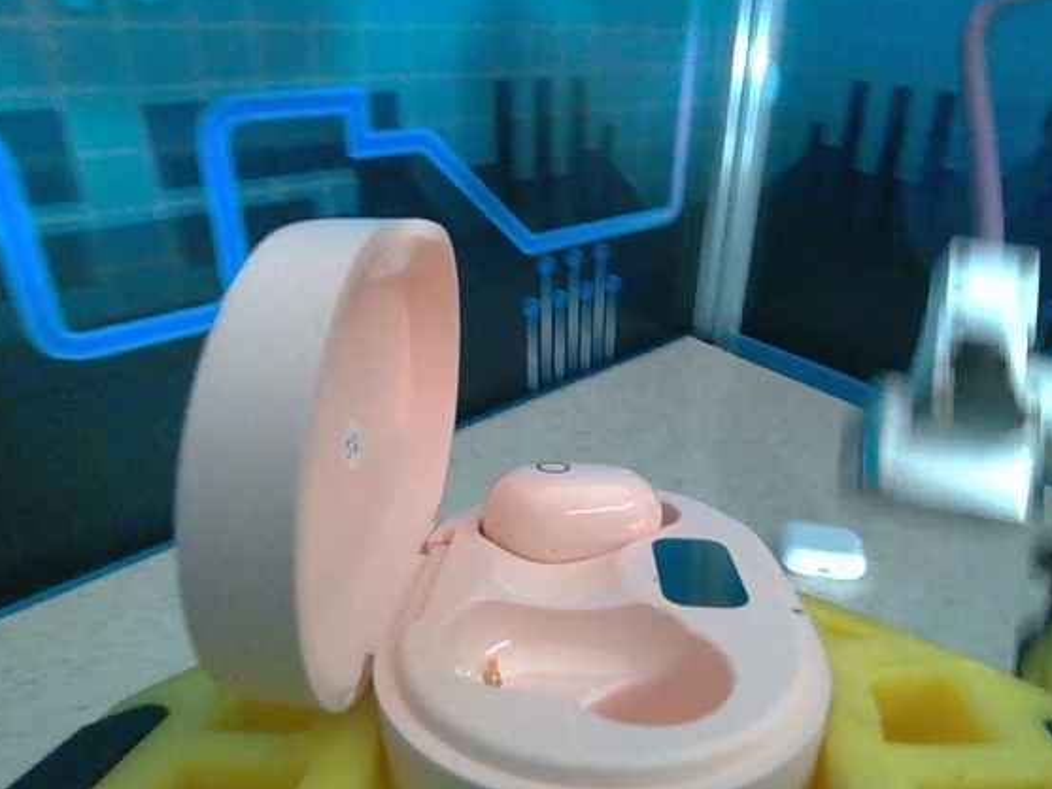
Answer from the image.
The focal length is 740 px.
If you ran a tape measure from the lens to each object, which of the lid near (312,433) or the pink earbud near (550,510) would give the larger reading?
The pink earbud
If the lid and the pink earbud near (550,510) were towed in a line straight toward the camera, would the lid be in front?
Yes
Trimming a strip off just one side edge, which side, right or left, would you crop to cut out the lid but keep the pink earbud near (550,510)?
Left
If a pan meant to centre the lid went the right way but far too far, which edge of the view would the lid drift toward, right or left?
Right
